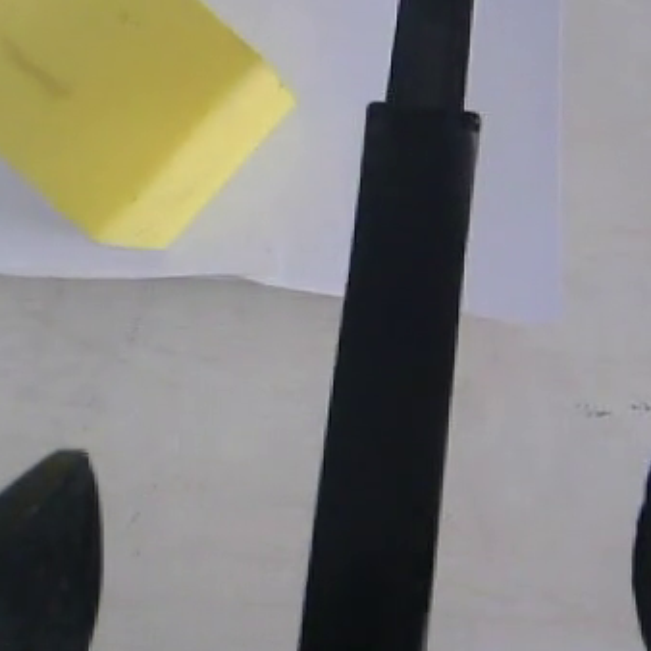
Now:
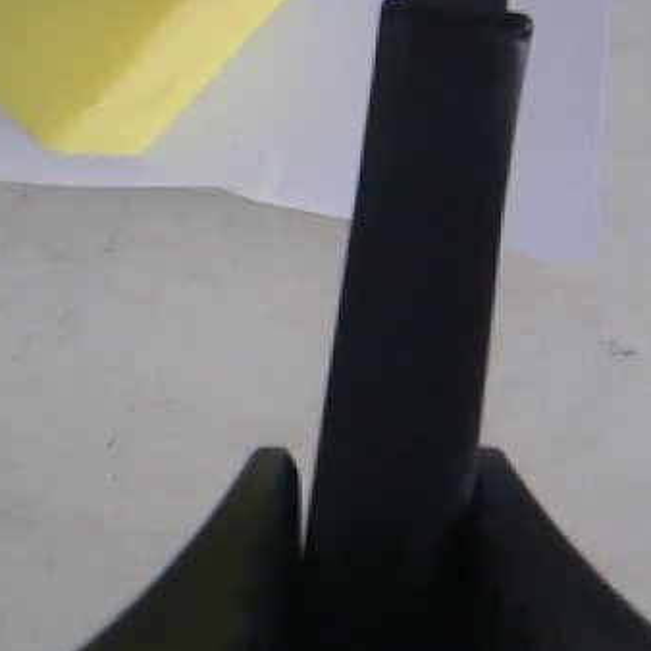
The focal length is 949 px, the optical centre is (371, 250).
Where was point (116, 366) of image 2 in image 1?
[139, 445]
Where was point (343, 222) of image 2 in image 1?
[339, 300]
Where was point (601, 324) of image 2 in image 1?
[576, 388]
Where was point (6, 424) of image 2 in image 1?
hidden
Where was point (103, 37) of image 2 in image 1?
[141, 147]
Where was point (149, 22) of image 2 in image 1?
[179, 133]
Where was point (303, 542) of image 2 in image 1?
on the gripper
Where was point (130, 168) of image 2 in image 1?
[155, 261]
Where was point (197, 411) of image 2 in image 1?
[213, 483]
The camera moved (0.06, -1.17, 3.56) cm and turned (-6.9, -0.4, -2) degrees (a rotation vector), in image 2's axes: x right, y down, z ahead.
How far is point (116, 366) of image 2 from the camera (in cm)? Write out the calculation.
In image 1: (139, 445)
Lens distortion: small
With the camera's turn undone = (139, 445) rotated by (6.9, 0.4, 2) degrees = (145, 320)
Parallax in y = 320 - 366 = -46 px
Pixels from centre = 320 - 250 = 70 px
Depth = (focal length × move down - pixels from centre × move ahead) / parallax = (949 × (-1.17) - 70 × 3.56) / (-46) = (-1110.33 - 249.2) / (-46) = -1359.53 / (-46) = 29.6 cm
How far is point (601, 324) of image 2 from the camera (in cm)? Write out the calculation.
In image 1: (576, 388)
Lens distortion: small
With the camera's turn undone = (576, 388) rotated by (6.9, 0.4, 2) degrees = (578, 280)
Parallax in y = 280 - 324 = -44 px
Pixels from centre = 280 - 250 = 30 px
Depth = (focal length × move down - pixels from centre × move ahead) / parallax = (949 × (-1.17) - 30 × 3.56) / (-44) = (-1110.33 - 106.8) / (-44) = -1217.13 / (-44) = 27.7 cm
